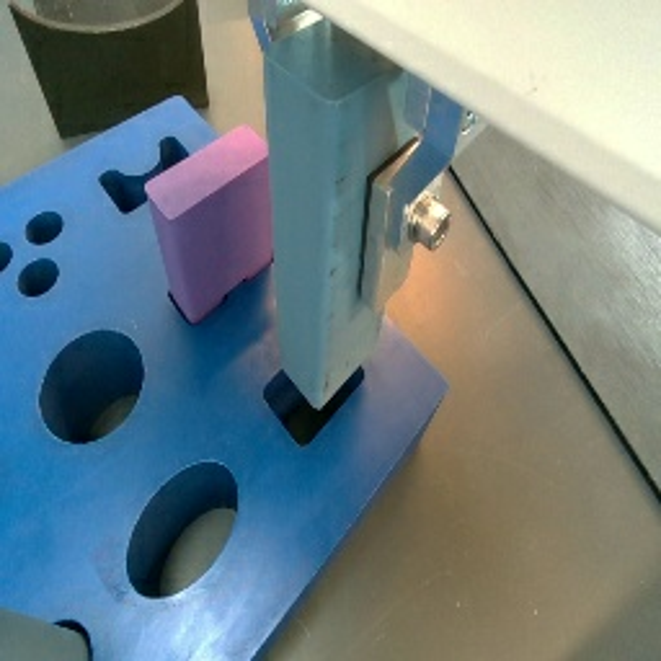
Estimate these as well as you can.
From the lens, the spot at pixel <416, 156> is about 111 mm away.
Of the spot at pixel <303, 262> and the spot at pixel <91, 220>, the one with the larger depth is the spot at pixel <91, 220>.
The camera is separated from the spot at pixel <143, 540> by 165 mm.
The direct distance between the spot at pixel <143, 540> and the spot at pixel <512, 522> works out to 186 mm.
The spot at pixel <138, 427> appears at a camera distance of 172 mm.
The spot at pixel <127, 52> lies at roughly 301 mm from the camera.
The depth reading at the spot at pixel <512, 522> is 219 mm.
